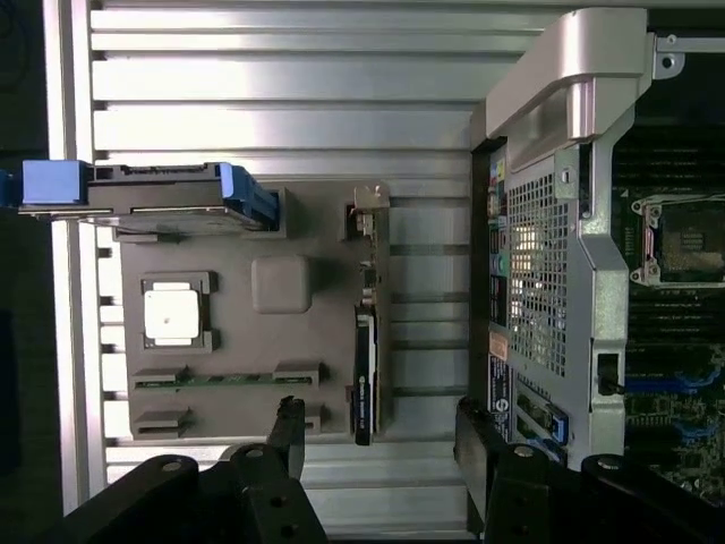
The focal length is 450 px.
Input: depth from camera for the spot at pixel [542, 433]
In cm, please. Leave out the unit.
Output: 27.0
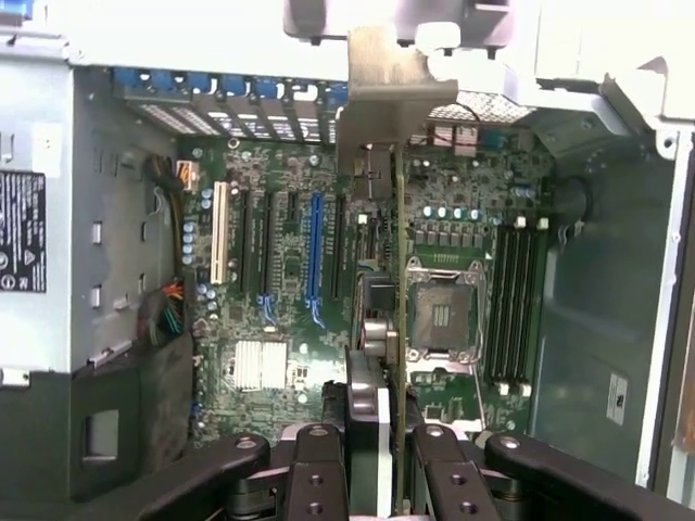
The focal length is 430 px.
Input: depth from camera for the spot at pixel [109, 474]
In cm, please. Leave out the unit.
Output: 25.2
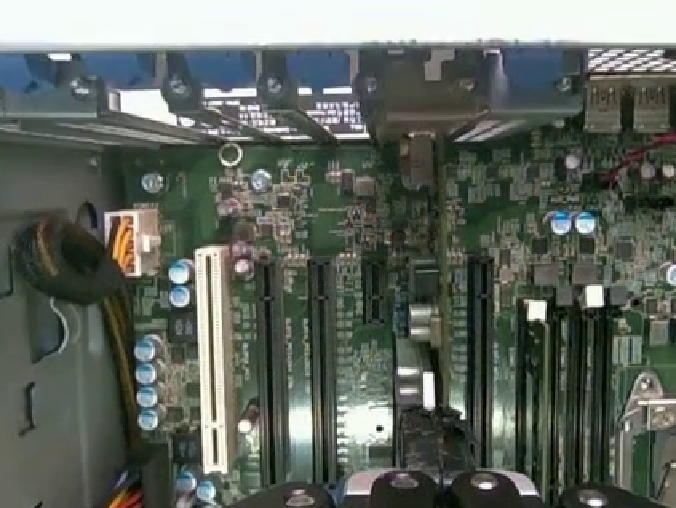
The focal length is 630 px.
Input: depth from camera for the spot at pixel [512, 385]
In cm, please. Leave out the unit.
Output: 24.4
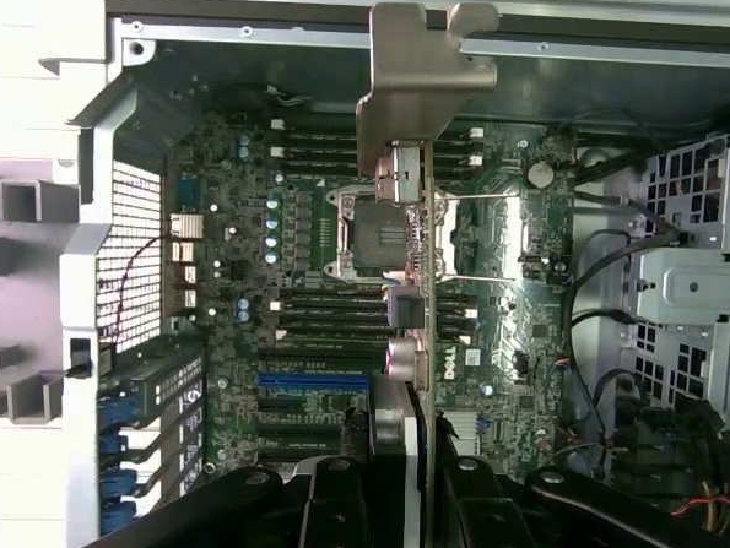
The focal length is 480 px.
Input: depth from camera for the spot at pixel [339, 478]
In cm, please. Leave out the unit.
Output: 9.9
